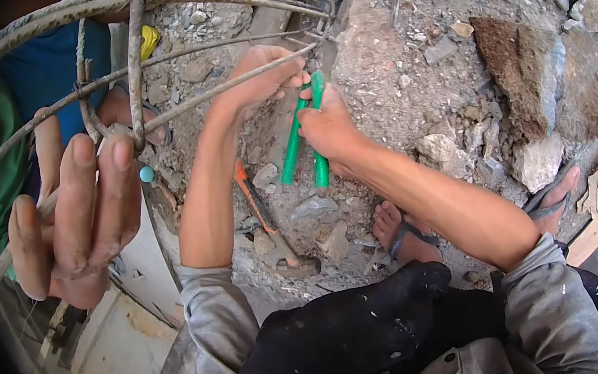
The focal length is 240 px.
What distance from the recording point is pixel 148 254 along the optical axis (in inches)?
53.22

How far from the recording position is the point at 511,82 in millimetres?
189

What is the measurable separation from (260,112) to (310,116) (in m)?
0.301

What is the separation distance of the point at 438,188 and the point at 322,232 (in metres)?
0.318

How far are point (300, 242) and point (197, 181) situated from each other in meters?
0.377

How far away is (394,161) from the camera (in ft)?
0.773

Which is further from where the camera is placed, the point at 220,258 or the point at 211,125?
the point at 220,258

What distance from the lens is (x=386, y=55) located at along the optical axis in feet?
0.929

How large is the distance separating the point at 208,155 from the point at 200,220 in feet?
0.269

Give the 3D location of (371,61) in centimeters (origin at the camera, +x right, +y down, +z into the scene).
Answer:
(9.7, -17.7, 29.8)

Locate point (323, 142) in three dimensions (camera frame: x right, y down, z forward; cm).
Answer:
(2.7, -4.8, 26.3)

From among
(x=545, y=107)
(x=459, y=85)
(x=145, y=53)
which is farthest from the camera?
(x=145, y=53)

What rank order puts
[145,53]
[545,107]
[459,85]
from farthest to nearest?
[145,53], [459,85], [545,107]

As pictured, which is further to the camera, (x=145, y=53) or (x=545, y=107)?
(x=145, y=53)

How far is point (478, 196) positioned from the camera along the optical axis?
0.661ft

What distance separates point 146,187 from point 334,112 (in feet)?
2.961

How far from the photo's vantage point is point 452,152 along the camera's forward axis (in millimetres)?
296

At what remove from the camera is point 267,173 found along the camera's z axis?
1.646 ft

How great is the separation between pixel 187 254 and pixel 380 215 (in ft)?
1.067

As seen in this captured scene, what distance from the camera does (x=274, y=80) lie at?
286 mm

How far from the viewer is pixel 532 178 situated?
246 mm

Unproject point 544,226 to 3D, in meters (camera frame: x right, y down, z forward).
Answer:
(0.430, 0.082, 0.261)

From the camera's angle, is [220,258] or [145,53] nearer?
[220,258]
